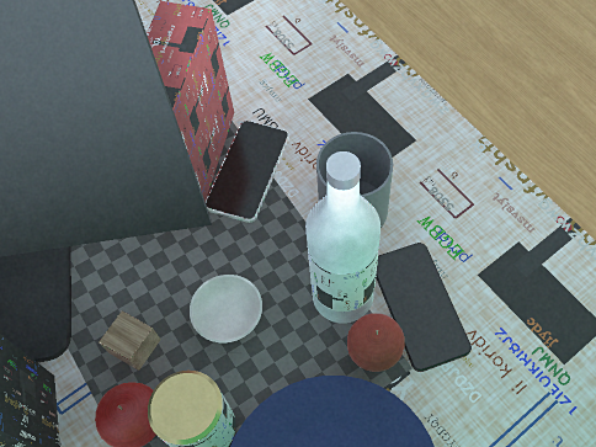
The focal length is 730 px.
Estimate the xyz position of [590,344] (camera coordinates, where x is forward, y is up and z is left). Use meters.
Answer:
(0.850, -0.146, -0.353)

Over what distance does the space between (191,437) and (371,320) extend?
0.762 feet

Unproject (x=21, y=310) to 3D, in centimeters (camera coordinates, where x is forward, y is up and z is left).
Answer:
(90.2, -10.4, 32.8)

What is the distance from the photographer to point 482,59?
6.811 ft

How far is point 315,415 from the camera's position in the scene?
2.709 feet

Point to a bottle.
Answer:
(342, 244)

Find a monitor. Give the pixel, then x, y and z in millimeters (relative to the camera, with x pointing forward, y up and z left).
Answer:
(11, 152), at (647, 61, 243)

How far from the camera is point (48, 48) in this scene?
1.782 ft

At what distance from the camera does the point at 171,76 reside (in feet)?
2.65

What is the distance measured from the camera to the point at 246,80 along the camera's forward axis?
1058mm

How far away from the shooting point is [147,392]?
80.4 centimetres

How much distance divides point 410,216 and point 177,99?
336 millimetres

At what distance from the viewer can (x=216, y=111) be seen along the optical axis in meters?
0.94

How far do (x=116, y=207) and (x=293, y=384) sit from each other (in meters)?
0.28

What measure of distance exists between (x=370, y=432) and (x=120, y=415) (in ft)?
0.89

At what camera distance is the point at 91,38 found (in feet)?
1.77
